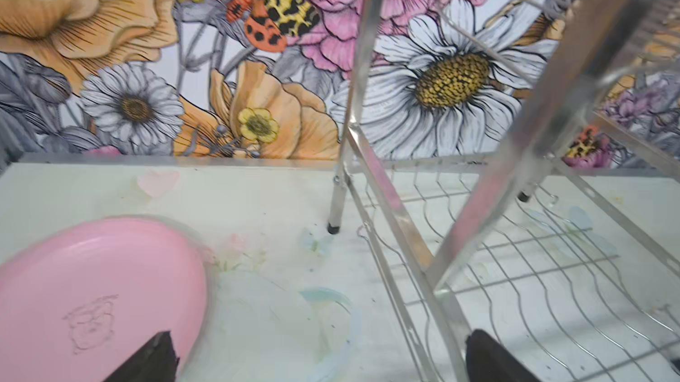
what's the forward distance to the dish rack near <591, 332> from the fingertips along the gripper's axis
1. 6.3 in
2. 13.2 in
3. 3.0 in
1
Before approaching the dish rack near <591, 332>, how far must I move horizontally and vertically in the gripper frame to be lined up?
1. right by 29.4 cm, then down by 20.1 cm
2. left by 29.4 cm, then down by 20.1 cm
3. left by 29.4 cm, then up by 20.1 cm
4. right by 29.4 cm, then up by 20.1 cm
1
